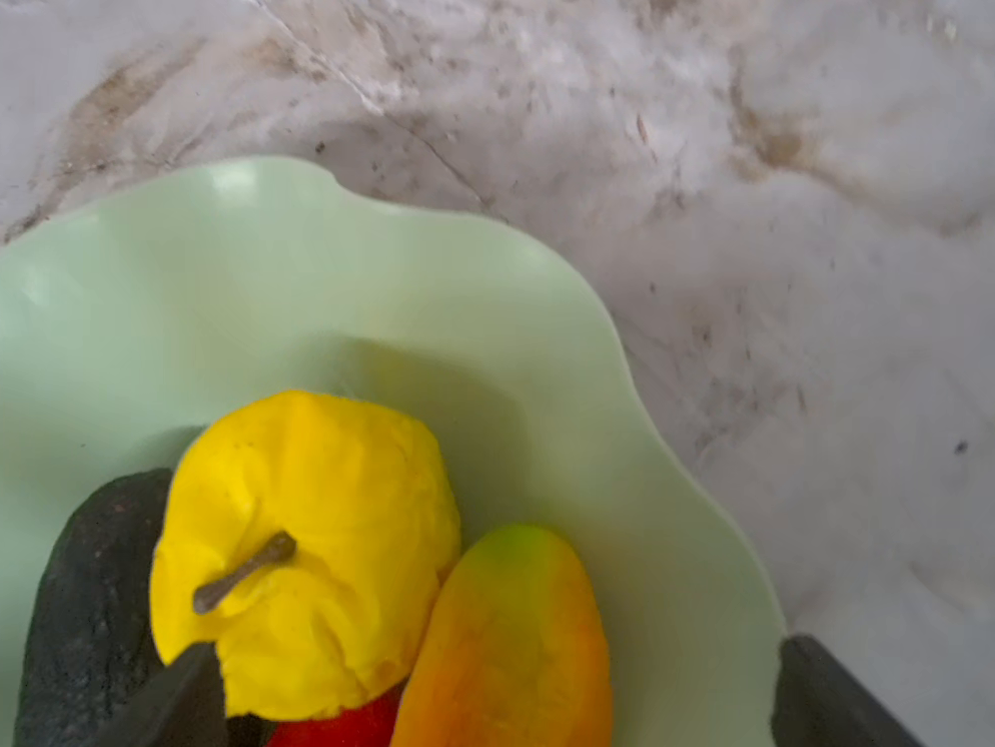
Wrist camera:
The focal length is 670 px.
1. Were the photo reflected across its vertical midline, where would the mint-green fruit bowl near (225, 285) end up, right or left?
right
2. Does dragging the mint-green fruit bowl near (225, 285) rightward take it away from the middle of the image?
no
